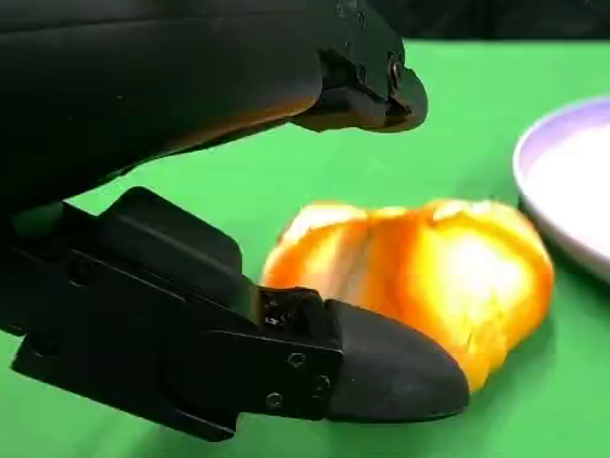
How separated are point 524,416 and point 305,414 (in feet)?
0.290

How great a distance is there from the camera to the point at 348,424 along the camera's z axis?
0.490ft

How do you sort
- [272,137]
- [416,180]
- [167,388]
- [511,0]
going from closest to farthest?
[167,388] < [416,180] < [272,137] < [511,0]

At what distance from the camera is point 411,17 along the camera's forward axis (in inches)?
35.69

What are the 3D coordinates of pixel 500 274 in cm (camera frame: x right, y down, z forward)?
(6.0, 1.4, 14.6)

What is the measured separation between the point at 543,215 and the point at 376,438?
0.114 metres

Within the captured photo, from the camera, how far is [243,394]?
0.086 meters

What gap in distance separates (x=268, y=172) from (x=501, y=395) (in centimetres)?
19.8

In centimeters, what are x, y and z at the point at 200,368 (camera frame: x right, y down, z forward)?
(-1.8, 2.4, 8.4)

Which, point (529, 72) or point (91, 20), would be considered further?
point (529, 72)

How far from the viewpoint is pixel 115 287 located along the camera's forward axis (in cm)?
7.9

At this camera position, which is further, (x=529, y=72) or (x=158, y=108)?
(x=529, y=72)

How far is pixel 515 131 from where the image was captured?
31.6 cm

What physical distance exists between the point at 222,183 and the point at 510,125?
0.645ft

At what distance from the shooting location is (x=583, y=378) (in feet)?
0.493

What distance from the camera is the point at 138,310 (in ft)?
0.264

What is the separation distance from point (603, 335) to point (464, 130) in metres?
0.193

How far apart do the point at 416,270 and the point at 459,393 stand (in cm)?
4.5

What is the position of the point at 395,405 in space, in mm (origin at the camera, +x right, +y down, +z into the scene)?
(17, 34, 92)

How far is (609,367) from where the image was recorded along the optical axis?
153 mm

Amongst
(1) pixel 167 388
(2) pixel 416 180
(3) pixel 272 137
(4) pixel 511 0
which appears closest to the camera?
(1) pixel 167 388

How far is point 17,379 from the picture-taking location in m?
0.185

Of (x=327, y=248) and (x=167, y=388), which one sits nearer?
(x=167, y=388)
